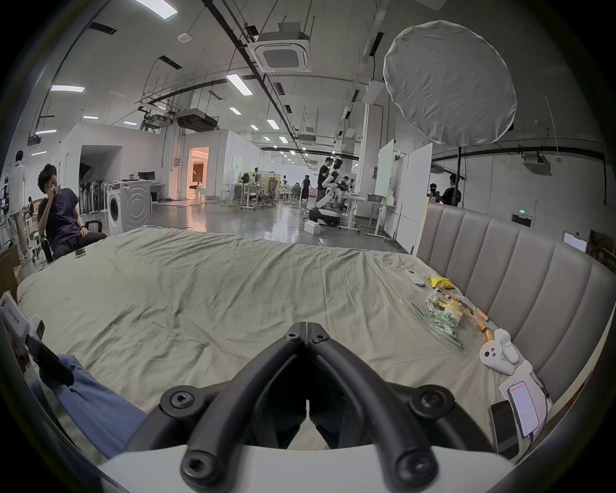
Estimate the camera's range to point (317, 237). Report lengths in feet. 10.5 ft.
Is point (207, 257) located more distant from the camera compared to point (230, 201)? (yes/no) No.
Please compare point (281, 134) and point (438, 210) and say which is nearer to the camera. Point (438, 210).
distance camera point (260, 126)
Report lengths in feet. 21.6 ft.
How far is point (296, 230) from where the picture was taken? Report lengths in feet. 11.6 ft.
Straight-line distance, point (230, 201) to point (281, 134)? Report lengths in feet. 12.0 ft.
